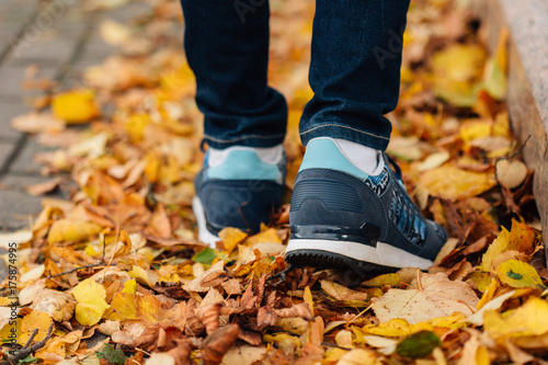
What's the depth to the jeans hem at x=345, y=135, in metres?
0.720 m

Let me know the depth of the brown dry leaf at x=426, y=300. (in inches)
28.1 in

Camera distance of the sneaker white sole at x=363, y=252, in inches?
28.3 in

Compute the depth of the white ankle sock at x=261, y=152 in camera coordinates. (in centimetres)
88.5 cm

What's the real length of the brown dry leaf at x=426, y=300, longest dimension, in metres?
0.093 m

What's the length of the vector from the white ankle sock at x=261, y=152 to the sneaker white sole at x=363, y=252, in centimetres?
21.5 cm

